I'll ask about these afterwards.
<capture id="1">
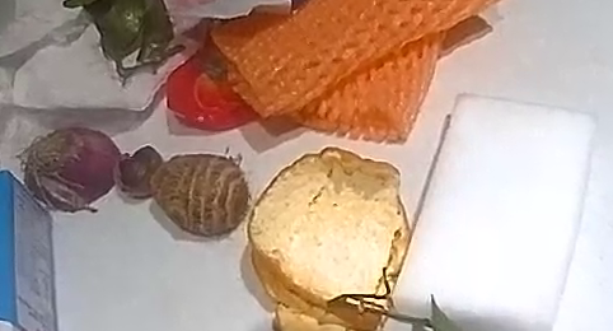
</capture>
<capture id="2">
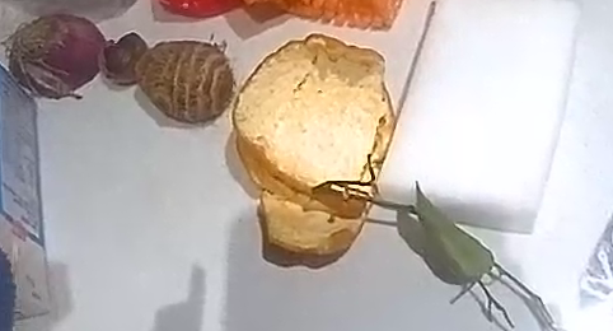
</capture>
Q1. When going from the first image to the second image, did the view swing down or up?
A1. Down

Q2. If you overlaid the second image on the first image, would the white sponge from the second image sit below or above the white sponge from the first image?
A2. Above

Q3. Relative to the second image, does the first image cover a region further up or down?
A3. Up

